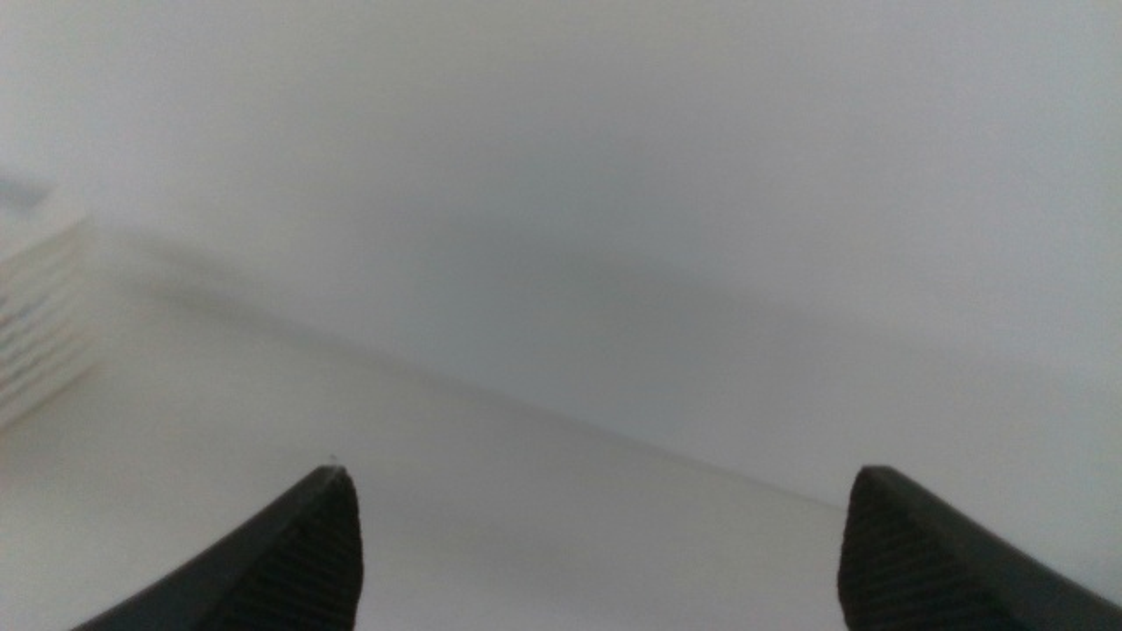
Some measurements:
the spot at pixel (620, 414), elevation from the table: 4.0 cm
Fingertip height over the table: 38.3 cm
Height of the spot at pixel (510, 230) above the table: 18.7 cm
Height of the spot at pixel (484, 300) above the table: 11.5 cm
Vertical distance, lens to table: 47.2 cm
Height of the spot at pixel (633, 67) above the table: 33.1 cm
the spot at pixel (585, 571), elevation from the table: 0.0 cm
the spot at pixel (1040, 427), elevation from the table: 14.5 cm
